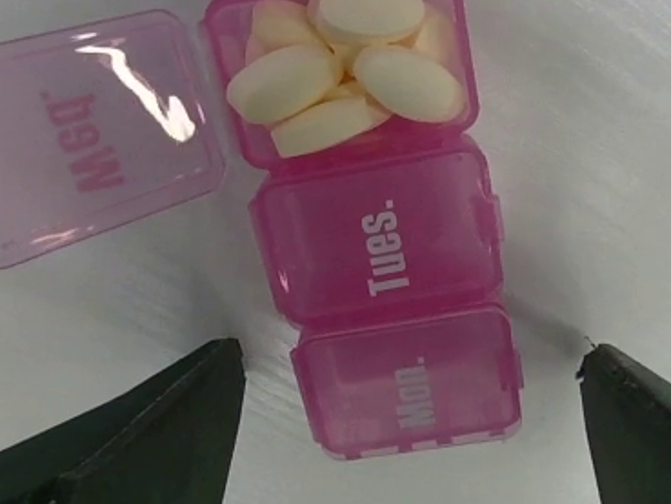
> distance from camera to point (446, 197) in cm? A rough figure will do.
12 cm
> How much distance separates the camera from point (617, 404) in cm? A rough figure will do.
12 cm
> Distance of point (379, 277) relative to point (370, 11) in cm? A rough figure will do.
4 cm
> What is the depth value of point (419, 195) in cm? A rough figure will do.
11 cm
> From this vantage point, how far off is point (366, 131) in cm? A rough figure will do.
11 cm
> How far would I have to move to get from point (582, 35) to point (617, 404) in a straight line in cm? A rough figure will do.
7 cm
